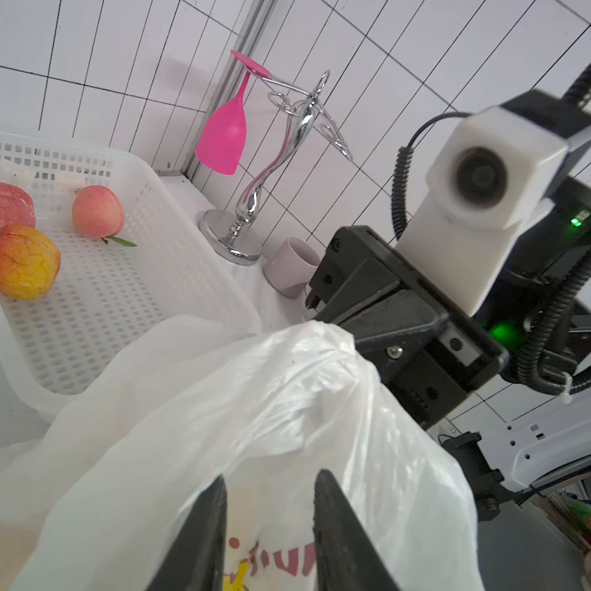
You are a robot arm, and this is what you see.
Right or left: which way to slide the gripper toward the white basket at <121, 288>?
Left, no doubt.
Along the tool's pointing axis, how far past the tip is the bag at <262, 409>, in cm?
Close to 1.3 centimeters.
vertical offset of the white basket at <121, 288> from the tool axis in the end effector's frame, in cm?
Go 11.2 centimeters down.
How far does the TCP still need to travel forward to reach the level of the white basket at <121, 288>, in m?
Looks like 0.358 meters.
